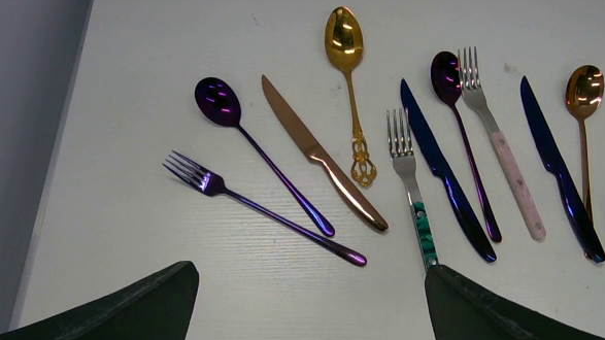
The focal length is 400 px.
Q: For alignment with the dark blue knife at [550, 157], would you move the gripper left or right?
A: right
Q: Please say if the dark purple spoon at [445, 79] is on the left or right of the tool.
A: right
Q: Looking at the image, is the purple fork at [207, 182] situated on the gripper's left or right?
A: left
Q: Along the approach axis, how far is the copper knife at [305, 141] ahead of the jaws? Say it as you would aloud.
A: twenty-four centimetres
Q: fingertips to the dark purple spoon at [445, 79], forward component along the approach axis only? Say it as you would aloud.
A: thirty centimetres
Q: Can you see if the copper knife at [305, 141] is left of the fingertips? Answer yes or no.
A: yes
